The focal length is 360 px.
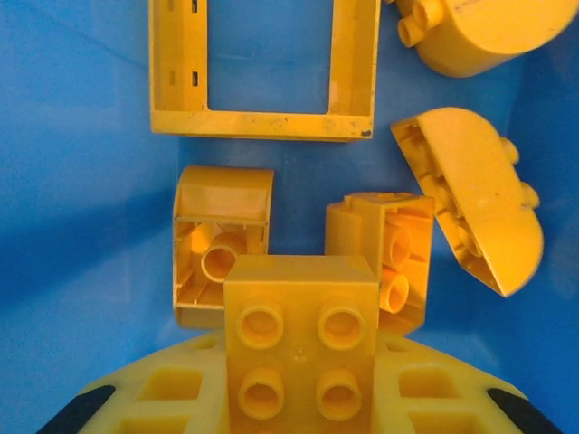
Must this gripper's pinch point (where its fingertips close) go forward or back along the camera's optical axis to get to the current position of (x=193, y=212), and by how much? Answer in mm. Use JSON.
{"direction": "forward", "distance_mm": 19}

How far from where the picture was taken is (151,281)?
13.3 centimetres

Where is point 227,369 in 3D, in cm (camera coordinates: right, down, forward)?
(-1.3, 3.0, 6.9)

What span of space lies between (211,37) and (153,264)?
8.5 cm

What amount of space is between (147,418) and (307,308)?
32 millimetres

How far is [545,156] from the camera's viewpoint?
0.361 ft

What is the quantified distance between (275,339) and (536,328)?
0.306 feet

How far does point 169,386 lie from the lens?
2.61 inches

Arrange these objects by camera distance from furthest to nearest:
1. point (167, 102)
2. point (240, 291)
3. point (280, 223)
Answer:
point (280, 223) > point (167, 102) > point (240, 291)

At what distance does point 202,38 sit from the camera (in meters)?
0.119

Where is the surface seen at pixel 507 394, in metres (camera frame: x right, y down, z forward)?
(0.036, 0.030, 0.060)

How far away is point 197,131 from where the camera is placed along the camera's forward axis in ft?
0.329

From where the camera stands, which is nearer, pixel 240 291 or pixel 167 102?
pixel 240 291

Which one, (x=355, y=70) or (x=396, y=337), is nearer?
(x=396, y=337)

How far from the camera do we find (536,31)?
9.5 centimetres

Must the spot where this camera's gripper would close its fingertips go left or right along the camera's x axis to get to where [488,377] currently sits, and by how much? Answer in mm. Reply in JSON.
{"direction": "right", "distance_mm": 35}

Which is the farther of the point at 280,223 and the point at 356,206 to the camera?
the point at 280,223

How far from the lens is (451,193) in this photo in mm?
104

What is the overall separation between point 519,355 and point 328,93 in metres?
0.110

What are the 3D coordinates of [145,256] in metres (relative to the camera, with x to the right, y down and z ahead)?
(-0.055, 0.014, 0.130)

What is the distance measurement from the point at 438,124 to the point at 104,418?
102 millimetres

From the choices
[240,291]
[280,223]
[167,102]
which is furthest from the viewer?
[280,223]

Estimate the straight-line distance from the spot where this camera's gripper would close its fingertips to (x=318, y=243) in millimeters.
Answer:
54

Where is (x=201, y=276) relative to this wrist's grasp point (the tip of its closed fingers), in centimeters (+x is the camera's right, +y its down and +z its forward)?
(-3.2, -1.5, 2.6)

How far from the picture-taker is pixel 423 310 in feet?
0.388

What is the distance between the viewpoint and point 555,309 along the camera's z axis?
10.4cm

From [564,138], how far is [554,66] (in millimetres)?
24
